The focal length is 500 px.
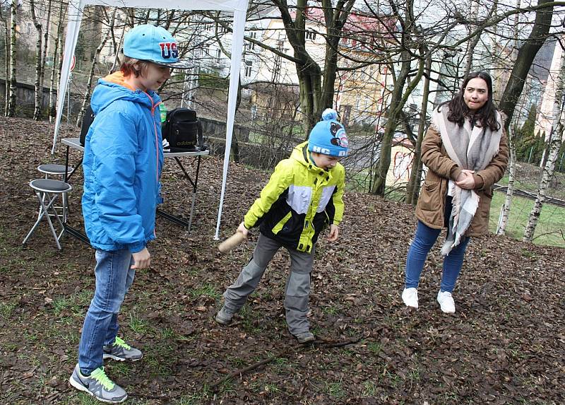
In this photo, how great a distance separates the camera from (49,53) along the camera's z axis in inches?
949

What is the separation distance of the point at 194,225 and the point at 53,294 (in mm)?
2127

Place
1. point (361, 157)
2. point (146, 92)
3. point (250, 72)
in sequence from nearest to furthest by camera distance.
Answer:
point (146, 92)
point (361, 157)
point (250, 72)

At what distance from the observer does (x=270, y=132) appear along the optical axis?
1427 centimetres

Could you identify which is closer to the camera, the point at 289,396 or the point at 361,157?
the point at 289,396

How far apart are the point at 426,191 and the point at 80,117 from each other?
13057 millimetres

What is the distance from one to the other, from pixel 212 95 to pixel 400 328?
42.3 ft

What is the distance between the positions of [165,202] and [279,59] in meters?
9.88

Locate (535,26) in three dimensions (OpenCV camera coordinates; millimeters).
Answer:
(3648, -2534, 7156)

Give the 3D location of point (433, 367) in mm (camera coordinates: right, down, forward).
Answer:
(1059, 1150, 3471)

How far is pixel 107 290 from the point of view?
8.29ft

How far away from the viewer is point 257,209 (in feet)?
10.6

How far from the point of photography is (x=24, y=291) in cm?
387

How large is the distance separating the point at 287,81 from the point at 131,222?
15074 millimetres

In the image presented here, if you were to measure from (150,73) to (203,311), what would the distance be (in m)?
2.08

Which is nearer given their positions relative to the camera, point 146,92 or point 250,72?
point 146,92

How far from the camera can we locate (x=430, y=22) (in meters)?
8.09

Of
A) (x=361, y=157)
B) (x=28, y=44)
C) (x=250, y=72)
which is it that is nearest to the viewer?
(x=361, y=157)

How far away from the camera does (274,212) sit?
3324 millimetres

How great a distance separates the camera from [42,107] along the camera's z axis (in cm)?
1773

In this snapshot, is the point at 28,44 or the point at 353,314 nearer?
the point at 353,314

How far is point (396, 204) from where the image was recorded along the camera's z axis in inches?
348

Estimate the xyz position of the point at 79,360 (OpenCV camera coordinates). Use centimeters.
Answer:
(-111, 86, 271)
